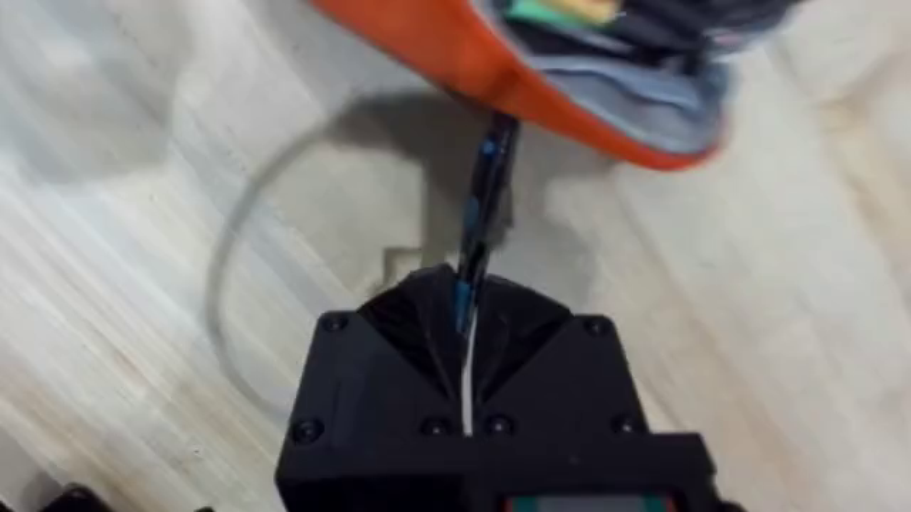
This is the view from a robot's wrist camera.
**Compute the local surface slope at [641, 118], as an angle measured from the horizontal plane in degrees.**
58

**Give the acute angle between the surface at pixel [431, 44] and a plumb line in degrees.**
26

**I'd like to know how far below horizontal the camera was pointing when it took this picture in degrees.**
74

